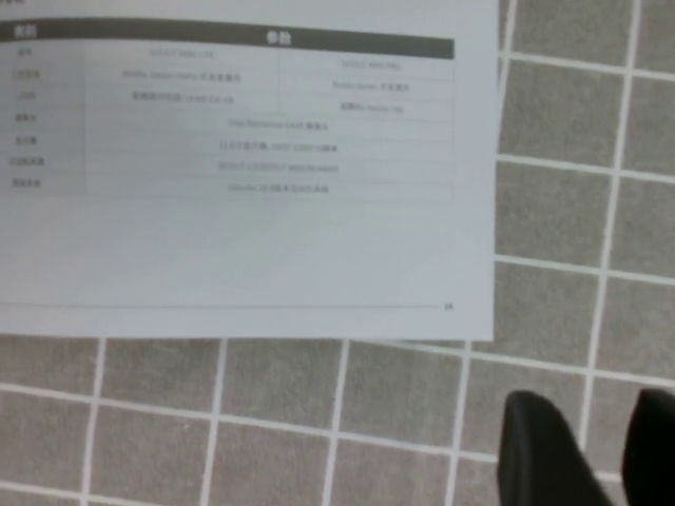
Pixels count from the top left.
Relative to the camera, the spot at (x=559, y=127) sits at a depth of 25.6 centimetres.
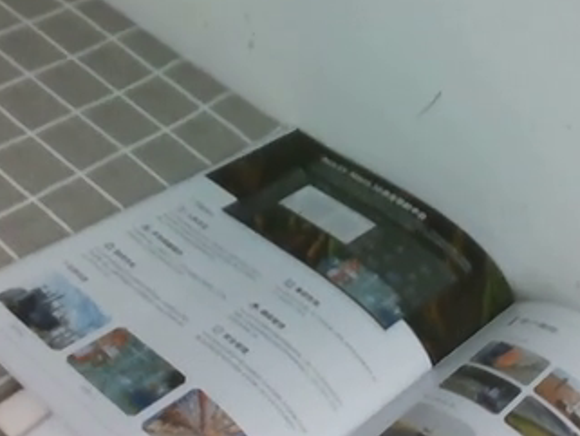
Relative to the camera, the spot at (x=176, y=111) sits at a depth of 77.0 centimetres.
